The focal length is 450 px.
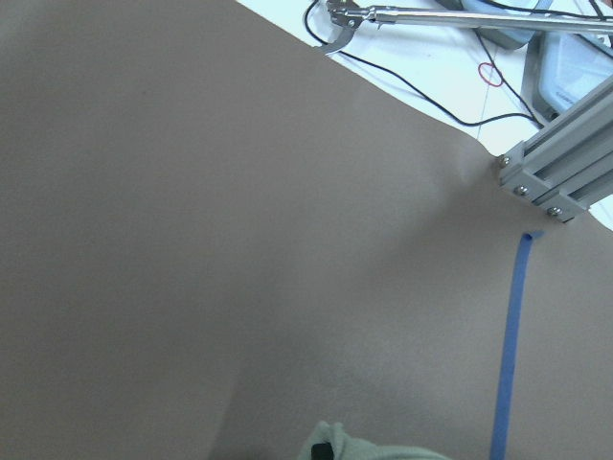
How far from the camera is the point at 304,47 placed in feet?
1.205

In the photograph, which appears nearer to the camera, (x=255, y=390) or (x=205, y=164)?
(x=255, y=390)

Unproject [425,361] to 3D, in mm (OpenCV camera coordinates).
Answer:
(70, 77, 264)

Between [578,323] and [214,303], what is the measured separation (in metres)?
0.274

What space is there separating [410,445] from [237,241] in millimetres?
144

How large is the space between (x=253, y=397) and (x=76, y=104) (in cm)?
19.3

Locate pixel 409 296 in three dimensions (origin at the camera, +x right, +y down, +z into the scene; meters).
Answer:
(0.065, 0.041, 0.283)

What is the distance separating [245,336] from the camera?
0.229 m

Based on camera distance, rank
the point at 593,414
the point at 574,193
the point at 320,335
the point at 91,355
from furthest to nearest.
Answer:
the point at 574,193
the point at 593,414
the point at 320,335
the point at 91,355

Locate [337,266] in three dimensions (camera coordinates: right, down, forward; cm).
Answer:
(1.9, 2.1, 27.3)

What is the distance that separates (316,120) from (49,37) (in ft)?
0.590

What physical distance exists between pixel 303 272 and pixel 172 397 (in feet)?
0.321

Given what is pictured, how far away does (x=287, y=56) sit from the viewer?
35.4 cm

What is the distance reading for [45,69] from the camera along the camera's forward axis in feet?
0.861

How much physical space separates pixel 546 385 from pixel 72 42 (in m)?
0.377

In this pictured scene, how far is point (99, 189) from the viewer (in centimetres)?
23.7

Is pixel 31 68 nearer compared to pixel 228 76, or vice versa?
pixel 31 68

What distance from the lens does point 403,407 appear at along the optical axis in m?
0.244

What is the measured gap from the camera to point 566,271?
1.158ft

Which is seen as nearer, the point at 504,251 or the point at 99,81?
the point at 99,81

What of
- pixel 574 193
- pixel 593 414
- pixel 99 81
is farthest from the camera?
pixel 574 193

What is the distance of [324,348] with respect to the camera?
242mm

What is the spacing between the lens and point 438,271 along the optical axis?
0.994ft
